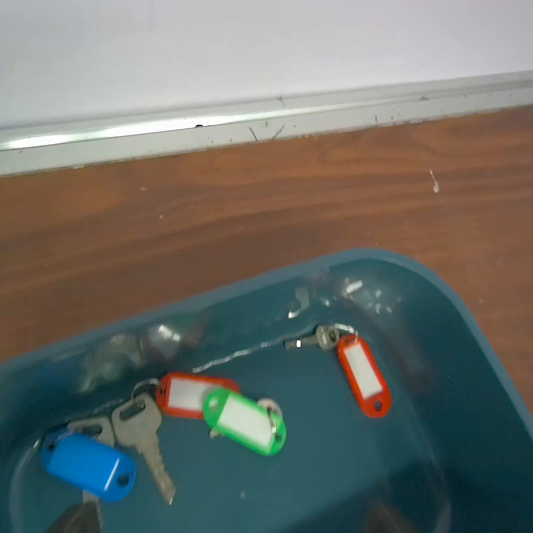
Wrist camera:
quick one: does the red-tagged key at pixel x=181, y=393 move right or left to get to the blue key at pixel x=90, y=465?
left
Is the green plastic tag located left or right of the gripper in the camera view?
right
